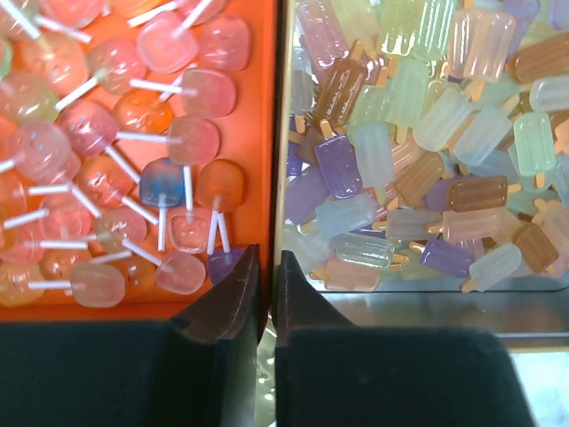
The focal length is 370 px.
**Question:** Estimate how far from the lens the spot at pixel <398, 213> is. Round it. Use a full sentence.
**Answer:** As far as I can tell, the spot at pixel <398, 213> is 17 cm from the camera.

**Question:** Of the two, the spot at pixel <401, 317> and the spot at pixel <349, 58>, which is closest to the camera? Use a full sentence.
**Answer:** Of the spot at pixel <401, 317> and the spot at pixel <349, 58>, nearest the camera position is the spot at pixel <349, 58>.

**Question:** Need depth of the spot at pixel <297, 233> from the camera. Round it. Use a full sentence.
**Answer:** The camera's distance to the spot at pixel <297, 233> comes out to 17 cm.

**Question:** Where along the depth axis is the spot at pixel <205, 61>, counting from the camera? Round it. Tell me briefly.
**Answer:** The depth of the spot at pixel <205, 61> is 14 cm.

